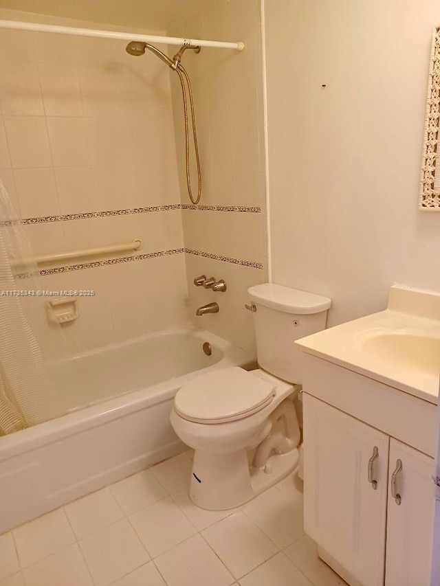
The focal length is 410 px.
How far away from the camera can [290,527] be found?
1.58 meters

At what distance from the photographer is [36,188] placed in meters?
2.13

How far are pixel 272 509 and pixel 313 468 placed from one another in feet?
1.65

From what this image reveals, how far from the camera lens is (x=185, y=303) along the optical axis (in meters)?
2.76

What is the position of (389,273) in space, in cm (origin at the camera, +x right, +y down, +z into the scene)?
(59, -7, 145)

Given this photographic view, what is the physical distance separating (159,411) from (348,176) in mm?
1306

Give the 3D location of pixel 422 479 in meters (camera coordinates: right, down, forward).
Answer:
(0.47, 0.44, 0.97)

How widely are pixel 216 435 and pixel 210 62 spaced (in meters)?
1.76

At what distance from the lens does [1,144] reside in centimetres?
201

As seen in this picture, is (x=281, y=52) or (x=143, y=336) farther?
(x=143, y=336)

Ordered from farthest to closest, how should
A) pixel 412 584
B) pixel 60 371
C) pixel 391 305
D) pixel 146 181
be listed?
pixel 146 181, pixel 60 371, pixel 391 305, pixel 412 584

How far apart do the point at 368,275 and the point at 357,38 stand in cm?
81

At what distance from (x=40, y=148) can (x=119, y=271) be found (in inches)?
30.1

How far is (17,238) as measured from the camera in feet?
5.39

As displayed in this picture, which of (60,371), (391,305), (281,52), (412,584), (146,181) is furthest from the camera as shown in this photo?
(146,181)

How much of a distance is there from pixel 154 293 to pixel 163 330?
0.81 feet

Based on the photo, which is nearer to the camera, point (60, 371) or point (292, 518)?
point (292, 518)

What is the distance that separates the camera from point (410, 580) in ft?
3.45

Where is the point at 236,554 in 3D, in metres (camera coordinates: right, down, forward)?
(0.06, 0.93, 1.48)

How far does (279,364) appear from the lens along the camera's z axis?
5.94 ft

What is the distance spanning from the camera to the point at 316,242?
1723 millimetres

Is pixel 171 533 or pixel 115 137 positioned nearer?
pixel 171 533

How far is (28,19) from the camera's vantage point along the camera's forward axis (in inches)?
78.3
